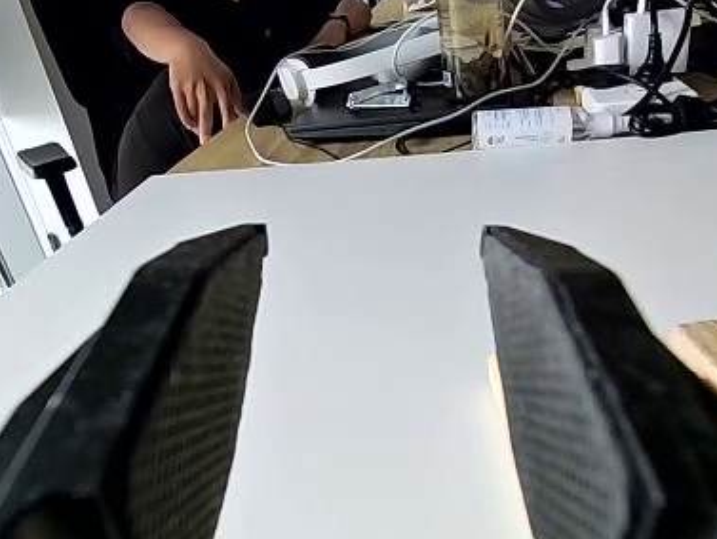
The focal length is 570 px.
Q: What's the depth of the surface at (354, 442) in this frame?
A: 25.3 centimeters
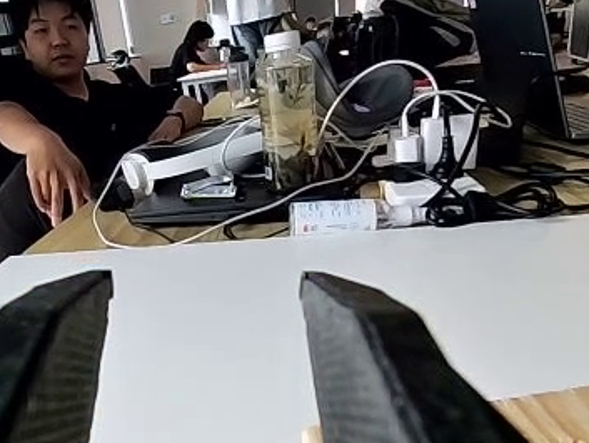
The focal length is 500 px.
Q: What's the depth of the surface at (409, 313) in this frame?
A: 7.5 centimeters
